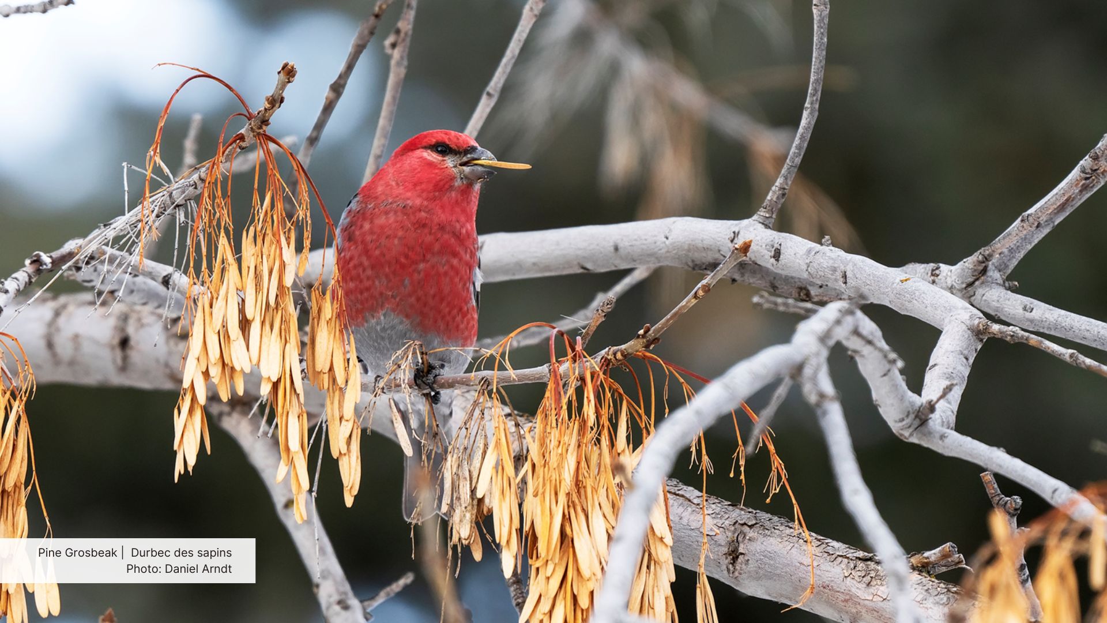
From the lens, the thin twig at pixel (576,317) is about 62.2 cm away.
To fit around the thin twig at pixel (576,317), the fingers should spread 0.8 cm.
